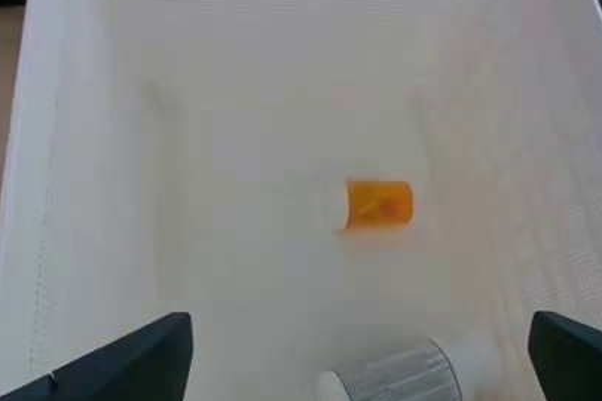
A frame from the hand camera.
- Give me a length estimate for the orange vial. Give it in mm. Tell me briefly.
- 57 mm or so.
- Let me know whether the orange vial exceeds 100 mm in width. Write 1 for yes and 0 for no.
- 0
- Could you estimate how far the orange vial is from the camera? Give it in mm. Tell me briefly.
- Somewhere near 409 mm.
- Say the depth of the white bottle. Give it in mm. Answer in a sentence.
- Its depth is about 318 mm.
